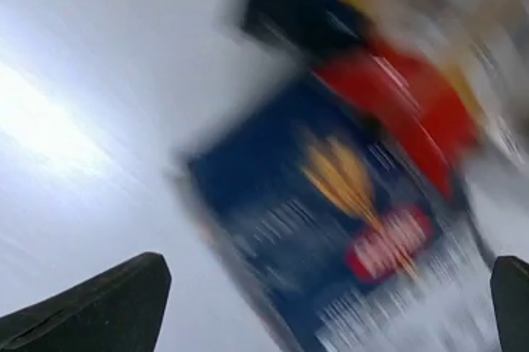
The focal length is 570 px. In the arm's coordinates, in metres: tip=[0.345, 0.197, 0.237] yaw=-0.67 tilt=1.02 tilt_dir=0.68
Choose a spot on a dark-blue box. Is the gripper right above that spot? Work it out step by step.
Dark-blue box: at (361, 269)
Where the gripper would land: (242, 262)
Offset right in the image ~ 0.062 m
Offset up in the image ~ -0.004 m
Image right, in the arm's axes = (cos(yaw), sin(yaw)) = (cos(-0.67), sin(-0.67)) = (0.784, -0.621)
Image up, in the arm's axes = (-sin(yaw), cos(yaw)) = (0.621, 0.784)
Move = offset right * image right + offset up * image up = 0.062 * (0.784, -0.621) + (-0.004) * (0.621, 0.784) = (0.046, -0.042) m
Goal = tip + move = (0.345, 0.197) + (0.046, -0.042) = (0.391, 0.155) m
Length of the move = sqrt(0.046**2 + (-0.042)**2) = 0.062 m
Lined up (within 0.02 m)? 0.062 >= 0.02, so no
